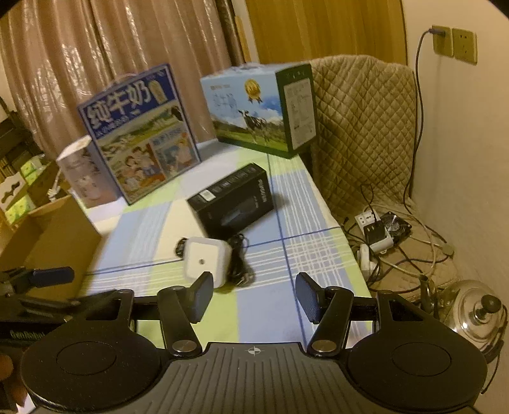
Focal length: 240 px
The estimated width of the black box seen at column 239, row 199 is 87 mm.
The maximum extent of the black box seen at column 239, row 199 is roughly 124 mm.
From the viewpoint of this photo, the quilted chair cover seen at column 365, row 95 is 586 mm away.
